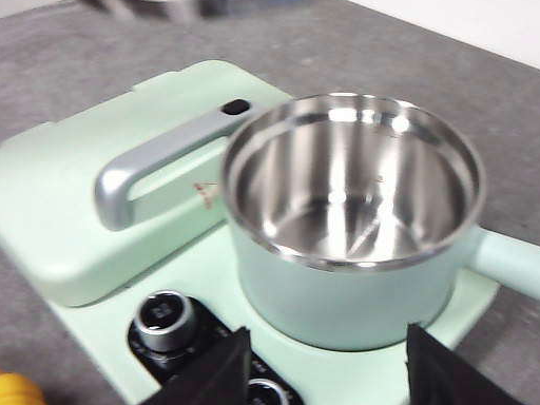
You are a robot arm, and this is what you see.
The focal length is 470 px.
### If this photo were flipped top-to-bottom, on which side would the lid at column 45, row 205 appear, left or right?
left

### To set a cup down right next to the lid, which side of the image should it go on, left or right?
left

